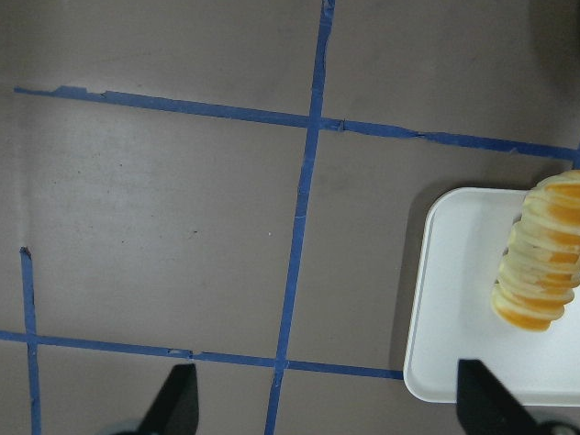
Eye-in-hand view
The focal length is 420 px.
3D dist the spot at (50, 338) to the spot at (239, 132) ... 0.276 m.
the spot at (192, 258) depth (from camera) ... 0.395 m.
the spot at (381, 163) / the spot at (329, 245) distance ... 0.088 m.
